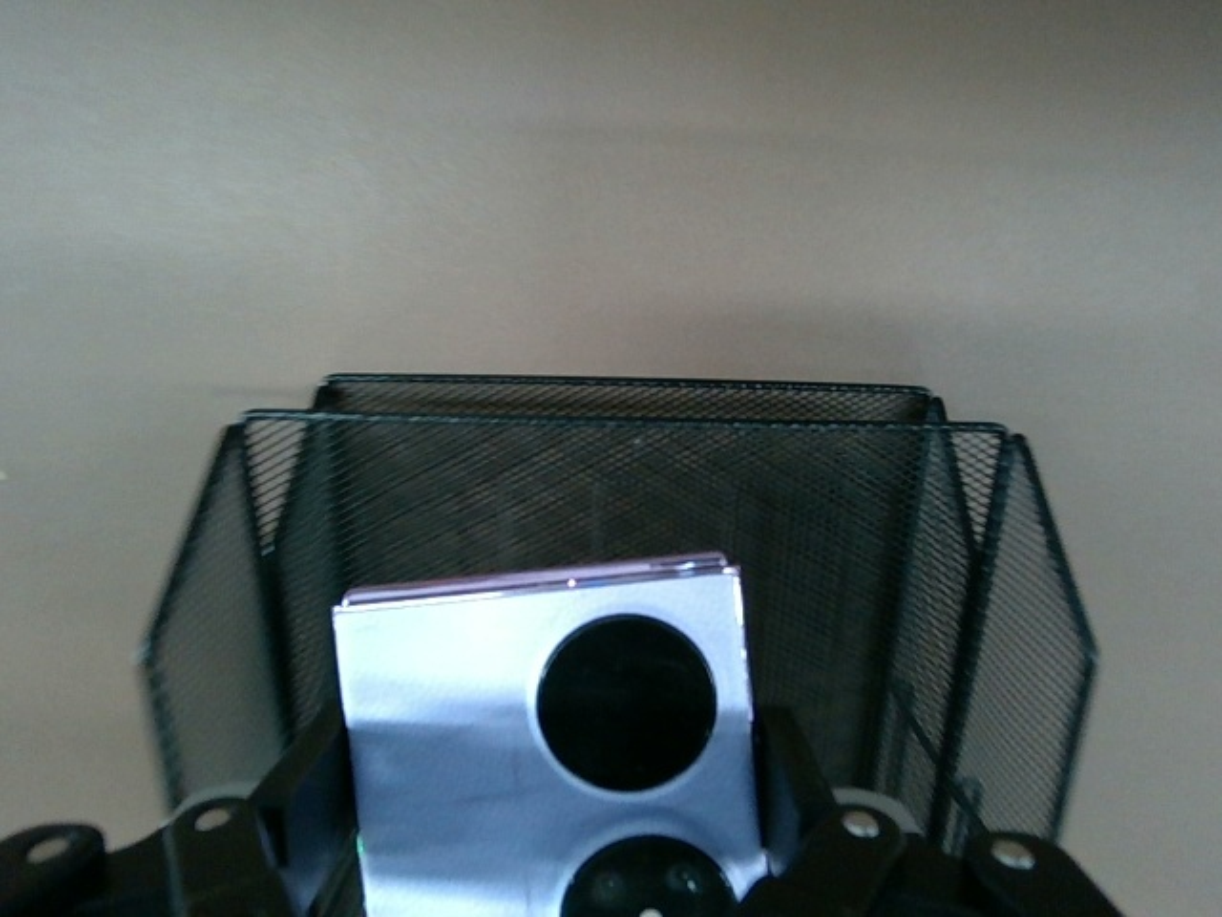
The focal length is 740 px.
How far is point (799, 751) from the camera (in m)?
0.13
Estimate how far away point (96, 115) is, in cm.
26.3
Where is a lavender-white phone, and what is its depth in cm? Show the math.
Location: (545, 736)
Opposite edges: (353, 768), (750, 729)
Size in pixels = √((750 - 353)² + (768 - 729)²) = 399 px
Actual size ≈ 7.4 cm
Distance from the camera = focal length × actual size / size in pixels = 740 × 7.4 / 399 = 13.7 cm
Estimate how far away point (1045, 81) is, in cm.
26.7
